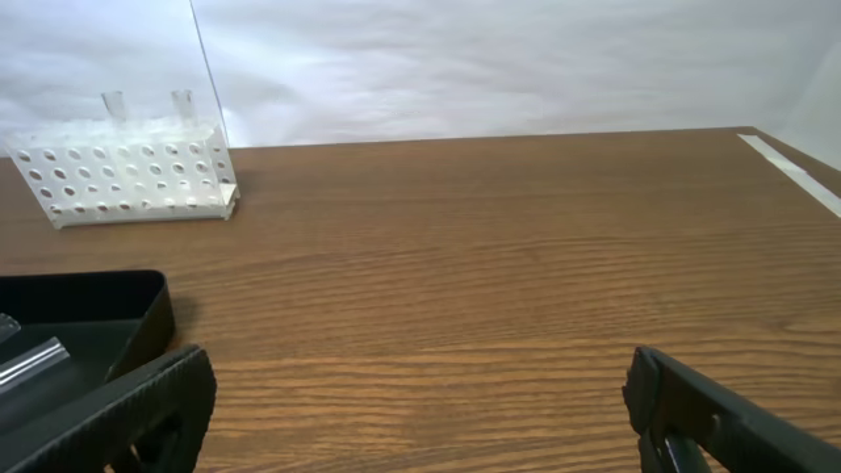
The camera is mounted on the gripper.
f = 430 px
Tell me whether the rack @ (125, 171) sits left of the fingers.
yes

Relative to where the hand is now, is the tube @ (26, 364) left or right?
left

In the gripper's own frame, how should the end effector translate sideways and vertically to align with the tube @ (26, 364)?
27.0 cm left; 13.9 cm down

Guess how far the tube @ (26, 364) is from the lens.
29.2 cm

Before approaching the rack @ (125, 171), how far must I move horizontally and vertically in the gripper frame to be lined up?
28.7 cm left; 6.2 cm down

